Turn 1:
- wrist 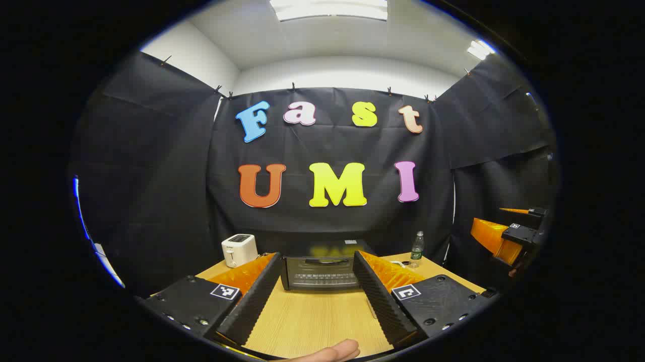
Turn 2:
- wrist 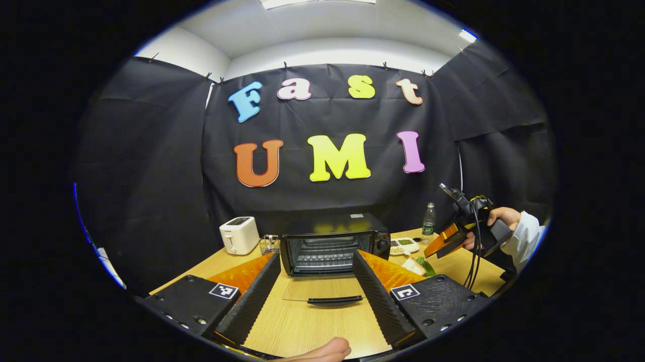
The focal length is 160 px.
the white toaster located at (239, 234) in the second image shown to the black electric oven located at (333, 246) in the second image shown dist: 37.9 cm
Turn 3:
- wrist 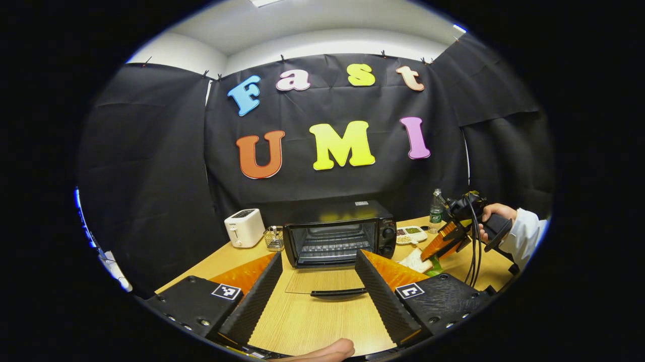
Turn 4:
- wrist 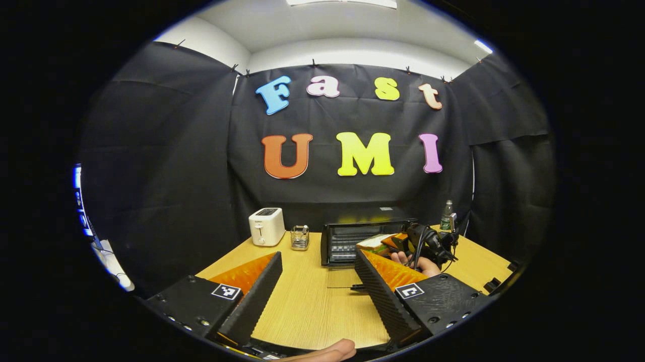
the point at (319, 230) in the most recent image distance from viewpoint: 86.1 cm
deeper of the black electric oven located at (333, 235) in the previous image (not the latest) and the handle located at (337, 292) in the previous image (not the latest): the black electric oven
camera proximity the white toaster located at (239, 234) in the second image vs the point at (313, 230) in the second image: the point at (313, 230) in the second image
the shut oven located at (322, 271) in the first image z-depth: 45.4 cm
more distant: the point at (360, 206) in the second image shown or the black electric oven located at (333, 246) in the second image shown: the point at (360, 206) in the second image shown
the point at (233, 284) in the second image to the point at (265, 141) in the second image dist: 89.3 cm
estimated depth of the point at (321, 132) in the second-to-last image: 82.8 cm
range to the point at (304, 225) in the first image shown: 85.3 cm
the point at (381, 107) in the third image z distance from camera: 79.7 cm
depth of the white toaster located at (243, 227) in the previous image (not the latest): 57.9 cm
